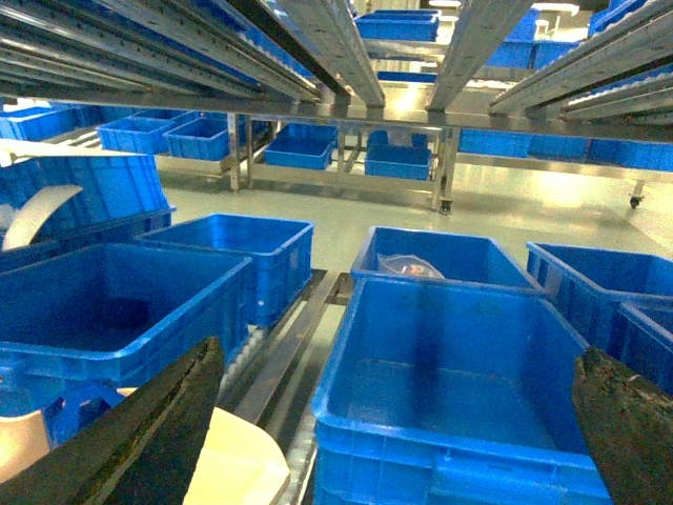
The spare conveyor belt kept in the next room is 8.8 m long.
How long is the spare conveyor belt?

The spare conveyor belt is 8.8 m long.

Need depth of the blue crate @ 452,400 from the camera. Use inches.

It's about 27.5 inches away.

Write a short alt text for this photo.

Many blue plastic bins sit on and around metal racks in an indoor space with a pale floor.

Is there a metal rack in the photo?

Yes, there is metal racking in the photo.

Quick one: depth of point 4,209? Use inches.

Around 35.3 inches.

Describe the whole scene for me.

The view looks across an indoor area filled with blue plastic bins, some close to the camera and others on metal racks further back. Silver rails and shelf beams cross the scene above a pale floor. Dark, textured gripper fingers come in from the lower left and lower right.

